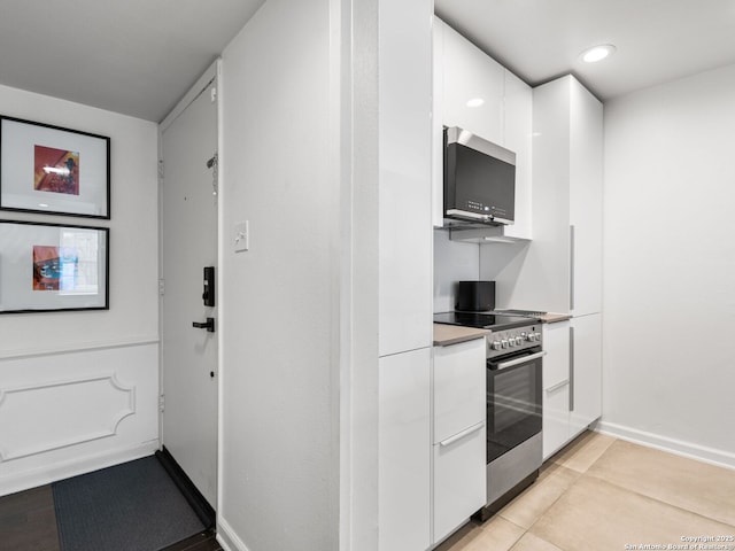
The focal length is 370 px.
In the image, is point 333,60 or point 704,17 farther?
point 704,17

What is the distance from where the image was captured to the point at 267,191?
151 cm

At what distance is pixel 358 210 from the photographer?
119 cm

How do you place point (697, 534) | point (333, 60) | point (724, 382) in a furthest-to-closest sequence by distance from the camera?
point (724, 382)
point (697, 534)
point (333, 60)

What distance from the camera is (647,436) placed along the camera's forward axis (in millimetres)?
2658

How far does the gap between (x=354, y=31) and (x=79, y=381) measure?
261cm

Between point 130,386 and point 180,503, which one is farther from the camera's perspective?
point 130,386

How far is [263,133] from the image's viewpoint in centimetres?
153

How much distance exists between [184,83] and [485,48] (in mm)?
1749

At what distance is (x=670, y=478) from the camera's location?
7.34 ft

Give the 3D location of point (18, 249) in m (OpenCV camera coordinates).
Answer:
(-2.04, -0.15, 2.19)

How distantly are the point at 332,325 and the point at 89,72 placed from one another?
206 cm

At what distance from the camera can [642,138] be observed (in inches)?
106

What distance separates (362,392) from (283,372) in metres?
0.38

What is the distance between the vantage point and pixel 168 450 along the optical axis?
2559 millimetres

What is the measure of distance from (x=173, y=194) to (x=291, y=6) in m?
1.55

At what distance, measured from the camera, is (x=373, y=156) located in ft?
3.95

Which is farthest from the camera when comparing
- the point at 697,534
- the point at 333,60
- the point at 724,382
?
the point at 724,382

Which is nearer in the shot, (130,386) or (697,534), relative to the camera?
(697,534)

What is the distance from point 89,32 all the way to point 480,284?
2.47m

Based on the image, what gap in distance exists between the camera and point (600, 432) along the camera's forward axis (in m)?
2.87

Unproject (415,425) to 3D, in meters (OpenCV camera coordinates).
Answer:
(0.18, 0.57, 1.41)

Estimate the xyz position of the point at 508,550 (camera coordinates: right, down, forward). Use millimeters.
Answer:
(627, 1225, 1663)
